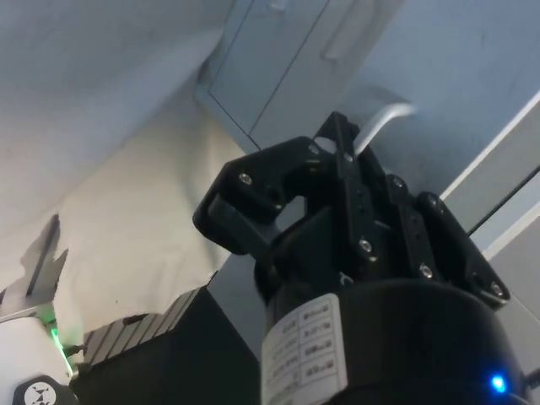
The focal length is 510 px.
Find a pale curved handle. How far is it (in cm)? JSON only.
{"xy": [359, 16], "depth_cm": 44.5}
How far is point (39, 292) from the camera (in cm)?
71.1
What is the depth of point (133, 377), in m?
1.127
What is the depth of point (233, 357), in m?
1.216
